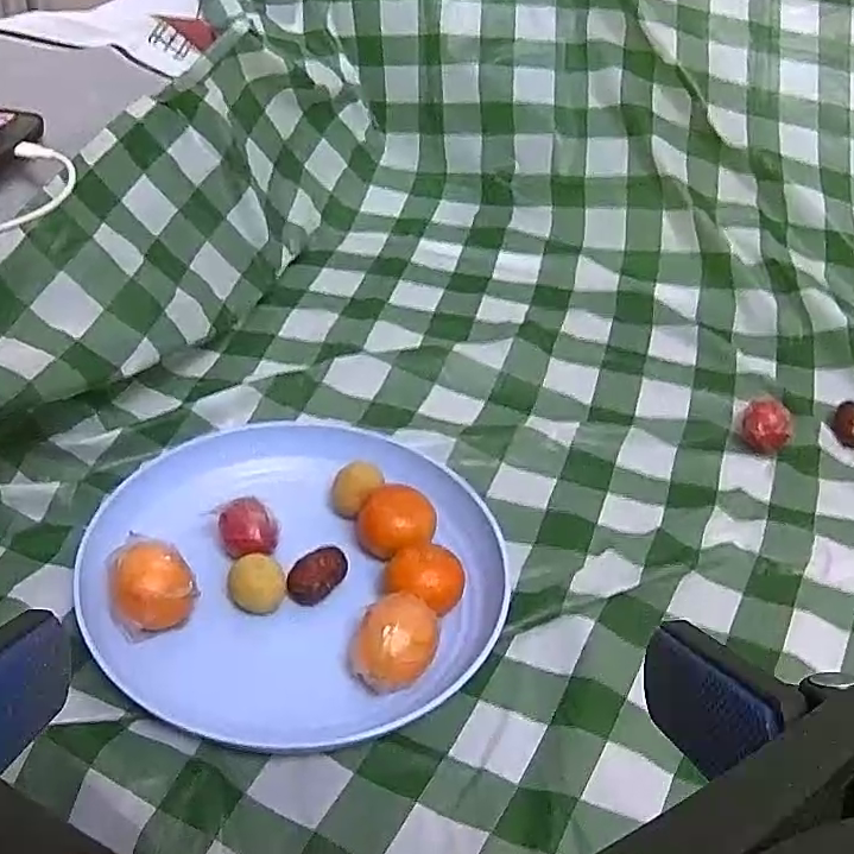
More than 490mm wide: is that true of the blue plate? Write 1 for yes and 0 for no. 0
Compare the depth of the wrinkled green checked cloth and the blue plate. Which is farther? The wrinkled green checked cloth.
Give an estimate of the distance between the blue plate at pixel column 257, row 683 and the red fruit at pixel column 250, row 527. 76mm.
